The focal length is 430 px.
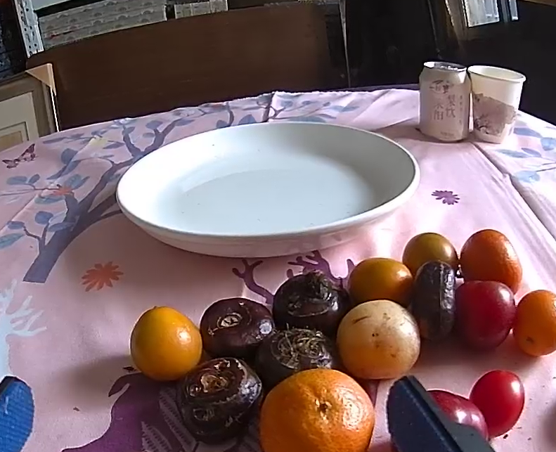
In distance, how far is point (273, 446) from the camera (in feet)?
0.498

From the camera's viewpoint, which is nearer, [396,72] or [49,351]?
[49,351]

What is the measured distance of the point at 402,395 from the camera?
0.106 metres

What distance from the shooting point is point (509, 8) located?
1.174m

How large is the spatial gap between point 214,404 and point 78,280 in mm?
175

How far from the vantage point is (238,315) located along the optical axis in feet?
0.756

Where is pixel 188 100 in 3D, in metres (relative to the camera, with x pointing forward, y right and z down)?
(1.215, -0.254, -0.370)

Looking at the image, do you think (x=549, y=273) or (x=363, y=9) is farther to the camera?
(x=363, y=9)

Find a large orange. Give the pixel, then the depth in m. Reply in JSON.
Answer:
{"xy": [318, 424], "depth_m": 0.148}

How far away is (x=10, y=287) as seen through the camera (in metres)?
0.291

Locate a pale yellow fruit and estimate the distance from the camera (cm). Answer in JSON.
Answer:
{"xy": [379, 340], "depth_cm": 19.7}

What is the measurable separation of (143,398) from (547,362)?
22.5 cm

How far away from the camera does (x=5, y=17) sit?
1.066 meters

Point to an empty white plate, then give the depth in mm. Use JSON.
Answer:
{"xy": [268, 185], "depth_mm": 401}

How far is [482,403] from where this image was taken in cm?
16.6

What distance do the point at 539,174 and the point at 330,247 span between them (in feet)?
0.880

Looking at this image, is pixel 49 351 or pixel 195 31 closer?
pixel 49 351

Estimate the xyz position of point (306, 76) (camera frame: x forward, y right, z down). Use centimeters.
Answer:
(124.1, 9.6, -44.4)

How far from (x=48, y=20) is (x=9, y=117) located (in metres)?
0.326

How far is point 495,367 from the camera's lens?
0.676ft
